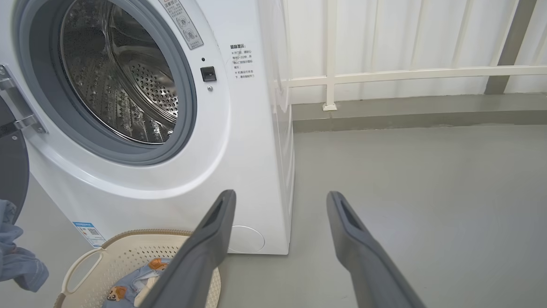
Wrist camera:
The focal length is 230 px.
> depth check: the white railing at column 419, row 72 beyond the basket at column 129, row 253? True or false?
True.
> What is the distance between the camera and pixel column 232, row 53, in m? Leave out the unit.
0.327
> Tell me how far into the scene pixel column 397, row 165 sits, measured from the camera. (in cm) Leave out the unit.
85.5
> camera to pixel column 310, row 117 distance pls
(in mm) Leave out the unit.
1139
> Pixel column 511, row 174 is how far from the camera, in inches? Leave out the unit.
28.8
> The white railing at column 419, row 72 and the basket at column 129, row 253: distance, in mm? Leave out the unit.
1305
